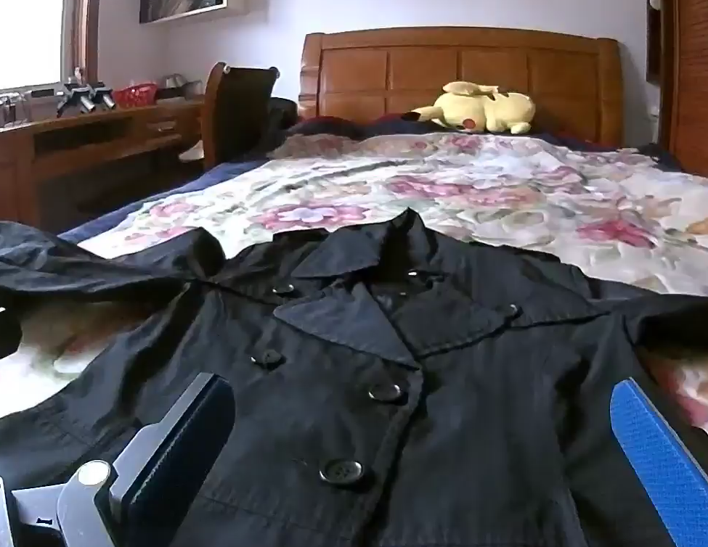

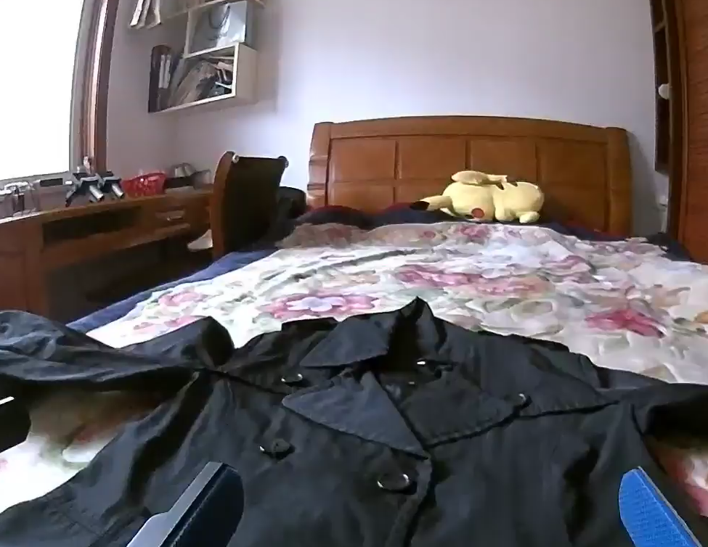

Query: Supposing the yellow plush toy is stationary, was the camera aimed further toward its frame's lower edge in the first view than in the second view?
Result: yes
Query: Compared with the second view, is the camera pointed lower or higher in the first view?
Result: lower
